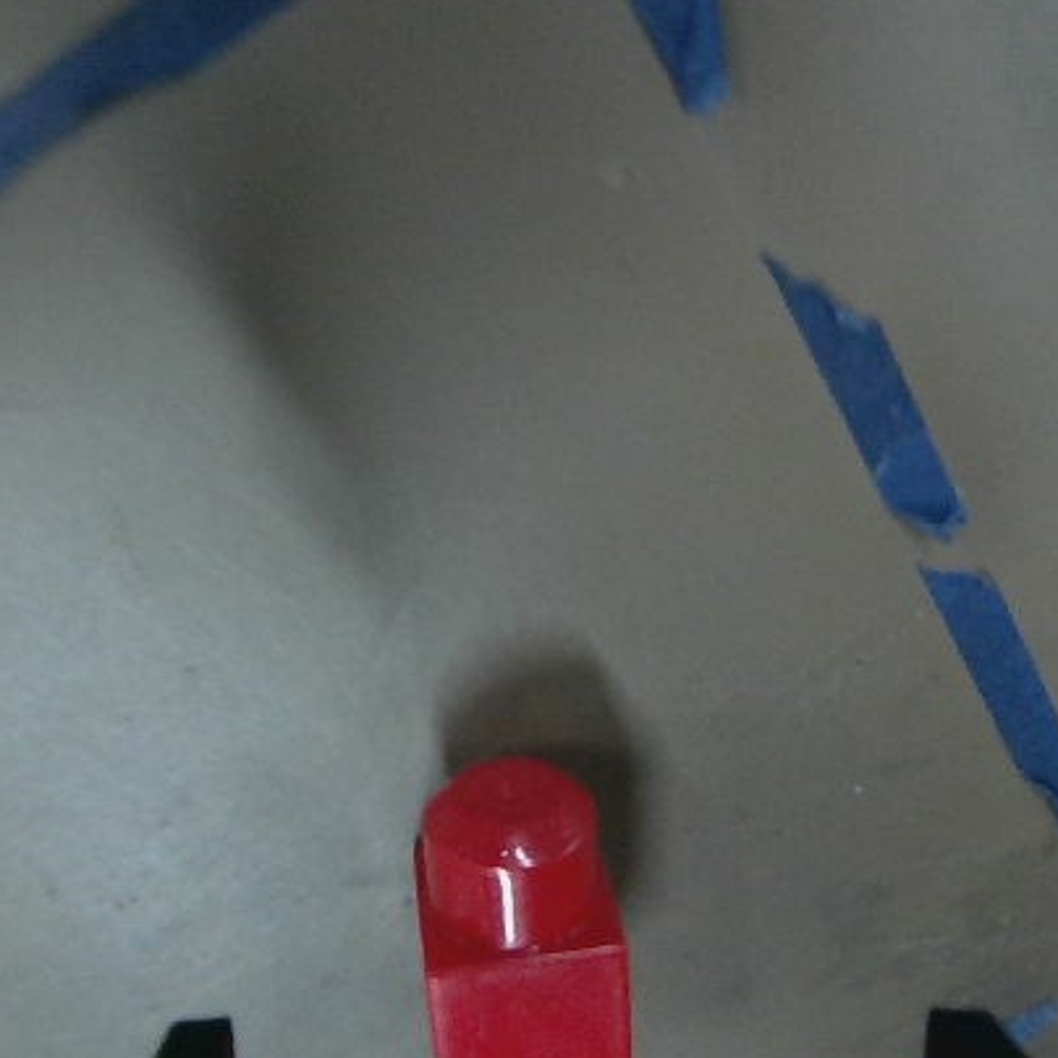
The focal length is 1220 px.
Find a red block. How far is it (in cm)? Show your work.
Location: (525, 988)
Endpoints: (423, 955), (621, 929)
Size in the image = sqrt((621 - 423)**2 + (955 - 929)**2) = 200 px
Actual size ~ 3.0 cm
Depth = focal length * actual size / size in the image = 1220 * 3.0 / 200 = 18.3 cm
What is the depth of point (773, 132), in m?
0.158
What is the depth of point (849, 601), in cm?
19.4
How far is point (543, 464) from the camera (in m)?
0.176
